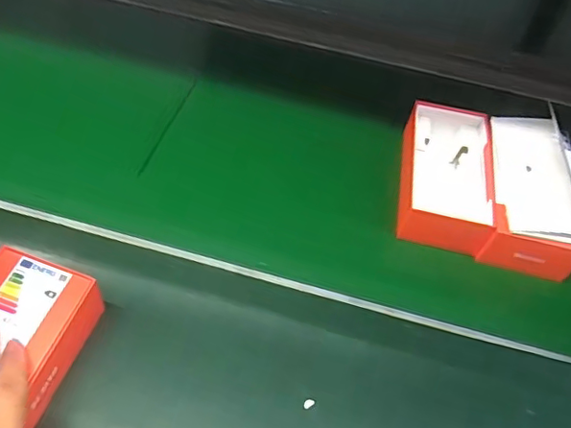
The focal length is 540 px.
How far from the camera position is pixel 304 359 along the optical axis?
1.623 ft

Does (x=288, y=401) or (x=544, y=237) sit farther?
(x=544, y=237)

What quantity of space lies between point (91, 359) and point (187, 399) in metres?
0.093

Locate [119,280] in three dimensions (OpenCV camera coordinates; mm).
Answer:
(-163, 65, 520)

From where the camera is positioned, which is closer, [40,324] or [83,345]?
[40,324]

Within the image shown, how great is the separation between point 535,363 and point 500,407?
0.058 metres

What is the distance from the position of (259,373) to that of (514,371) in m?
0.239

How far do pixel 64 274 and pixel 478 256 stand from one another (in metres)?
0.417

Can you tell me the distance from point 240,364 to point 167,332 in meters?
0.074

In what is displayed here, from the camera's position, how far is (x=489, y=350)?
522 millimetres

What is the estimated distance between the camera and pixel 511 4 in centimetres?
127.1

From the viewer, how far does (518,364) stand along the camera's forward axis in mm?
517

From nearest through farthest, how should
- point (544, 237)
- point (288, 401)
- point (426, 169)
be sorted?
point (288, 401) < point (544, 237) < point (426, 169)

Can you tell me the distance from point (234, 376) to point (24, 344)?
17.9 centimetres

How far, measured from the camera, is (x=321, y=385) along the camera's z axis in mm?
483

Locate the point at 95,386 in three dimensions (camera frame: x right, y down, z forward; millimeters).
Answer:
(-163, 148, 454)

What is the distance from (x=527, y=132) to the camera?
628mm

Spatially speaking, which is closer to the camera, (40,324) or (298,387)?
(40,324)

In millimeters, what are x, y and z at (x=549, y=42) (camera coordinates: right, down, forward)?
(616, -401, 1293)

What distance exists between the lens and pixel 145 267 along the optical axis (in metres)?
0.534

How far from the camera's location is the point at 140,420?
0.447 m

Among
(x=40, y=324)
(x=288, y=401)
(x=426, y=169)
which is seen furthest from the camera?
(x=426, y=169)

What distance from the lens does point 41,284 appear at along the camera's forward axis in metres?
0.447
